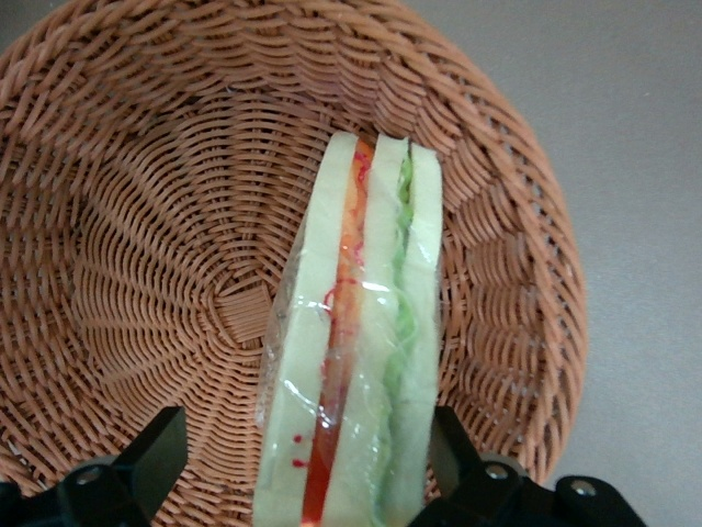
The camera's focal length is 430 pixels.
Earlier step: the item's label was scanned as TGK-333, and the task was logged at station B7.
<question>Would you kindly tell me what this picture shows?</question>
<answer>The picture shows a layered white-bread sandwich with orange-red and green fillings, wrapped in clear plastic, in a woven basket on a grey surface between two black gripper fingers.</answer>
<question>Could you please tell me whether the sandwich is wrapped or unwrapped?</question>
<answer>Wrapped in clear plastic</answer>
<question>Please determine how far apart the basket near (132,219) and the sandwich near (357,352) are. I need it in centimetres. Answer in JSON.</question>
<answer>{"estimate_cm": 15.9}</answer>
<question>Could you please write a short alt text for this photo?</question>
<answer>A plastic-wrapped sandwich in a round wicker basket, with black gripper fingers at the bottom edge.</answer>
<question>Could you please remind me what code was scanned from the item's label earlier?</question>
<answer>TGK-333</answer>
